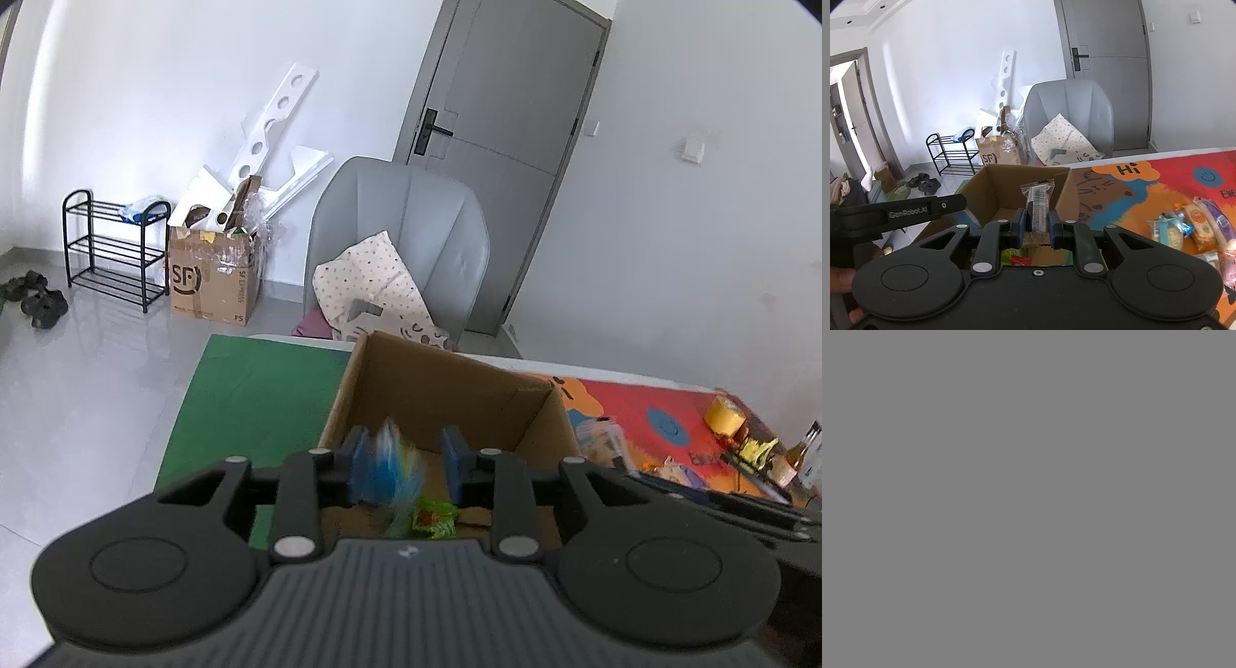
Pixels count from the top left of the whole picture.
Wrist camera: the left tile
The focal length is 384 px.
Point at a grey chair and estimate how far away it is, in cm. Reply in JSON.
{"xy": [401, 246], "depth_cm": 101.7}
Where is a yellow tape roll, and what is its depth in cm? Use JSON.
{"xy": [724, 414], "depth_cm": 50.6}
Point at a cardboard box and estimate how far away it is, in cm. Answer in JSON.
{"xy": [442, 391], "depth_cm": 29.1}
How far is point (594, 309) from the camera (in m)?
1.493
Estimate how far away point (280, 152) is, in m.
1.527
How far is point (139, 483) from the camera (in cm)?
86.7
